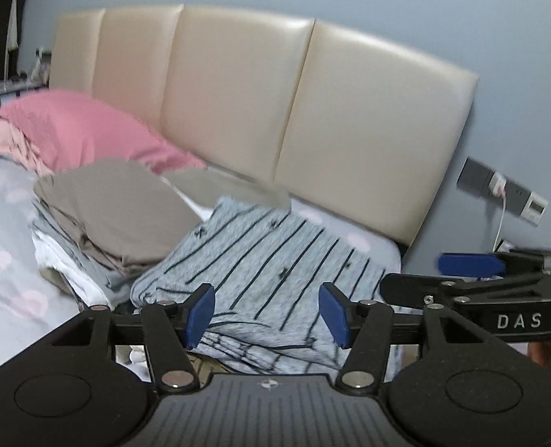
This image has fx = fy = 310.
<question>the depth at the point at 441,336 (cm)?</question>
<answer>7.4cm</answer>
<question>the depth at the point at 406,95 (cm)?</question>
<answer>65.0cm</answer>
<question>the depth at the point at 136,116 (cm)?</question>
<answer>101.4cm</answer>
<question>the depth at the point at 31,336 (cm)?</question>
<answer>31.3cm</answer>
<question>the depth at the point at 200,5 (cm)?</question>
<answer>81.0cm</answer>
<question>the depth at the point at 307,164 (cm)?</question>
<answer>82.3cm</answer>
